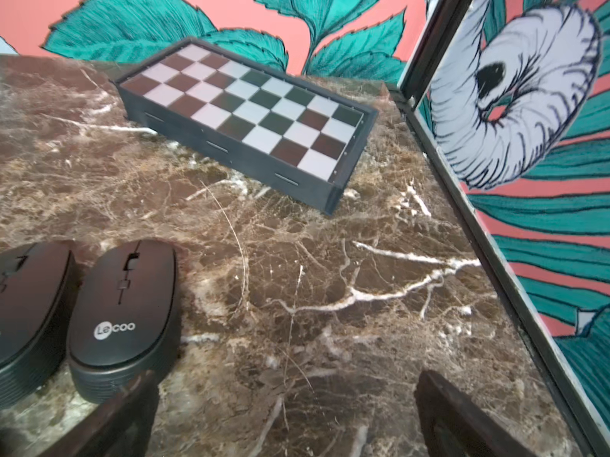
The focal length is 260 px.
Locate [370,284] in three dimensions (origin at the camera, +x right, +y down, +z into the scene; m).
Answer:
(0.052, 0.043, 0.216)

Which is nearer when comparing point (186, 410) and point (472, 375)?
point (186, 410)

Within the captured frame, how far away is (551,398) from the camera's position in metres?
0.19

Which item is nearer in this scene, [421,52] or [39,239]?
[39,239]

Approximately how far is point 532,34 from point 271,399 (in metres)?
0.41

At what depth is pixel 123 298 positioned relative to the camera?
150mm

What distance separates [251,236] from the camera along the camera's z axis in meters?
0.22

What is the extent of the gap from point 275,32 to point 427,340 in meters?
0.40

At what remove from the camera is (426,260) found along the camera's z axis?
240 mm

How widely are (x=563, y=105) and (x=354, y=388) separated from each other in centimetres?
31.7

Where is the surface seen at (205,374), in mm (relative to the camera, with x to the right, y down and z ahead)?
(-64, 87, 160)

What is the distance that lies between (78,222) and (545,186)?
44.1 centimetres

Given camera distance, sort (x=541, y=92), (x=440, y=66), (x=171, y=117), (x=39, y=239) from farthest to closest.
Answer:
(x=440, y=66)
(x=541, y=92)
(x=171, y=117)
(x=39, y=239)

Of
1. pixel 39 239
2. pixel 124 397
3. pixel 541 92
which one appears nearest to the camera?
pixel 124 397

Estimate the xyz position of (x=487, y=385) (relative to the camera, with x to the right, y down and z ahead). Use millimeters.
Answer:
(127, 102, 189)

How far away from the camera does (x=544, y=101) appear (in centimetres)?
28.9

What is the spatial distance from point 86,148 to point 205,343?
22.2 centimetres

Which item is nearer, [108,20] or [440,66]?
[108,20]

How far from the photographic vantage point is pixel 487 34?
0.34 meters

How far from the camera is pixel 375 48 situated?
1.365 ft

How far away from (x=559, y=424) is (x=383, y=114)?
32.6 centimetres

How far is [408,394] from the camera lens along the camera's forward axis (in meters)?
0.18

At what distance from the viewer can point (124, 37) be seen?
0.34 meters
